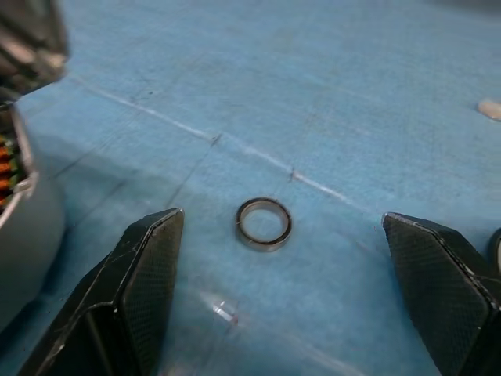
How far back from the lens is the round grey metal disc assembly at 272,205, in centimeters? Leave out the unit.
11.2
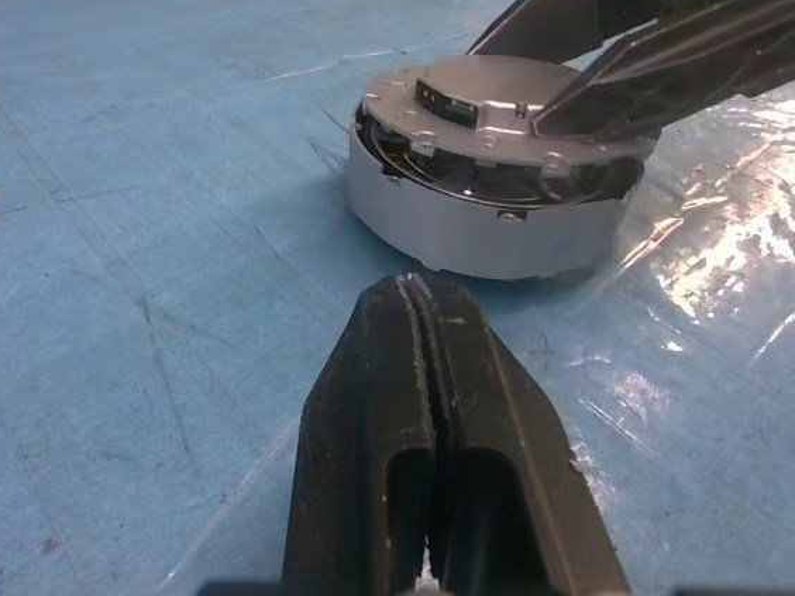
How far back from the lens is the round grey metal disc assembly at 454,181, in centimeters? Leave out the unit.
15.0
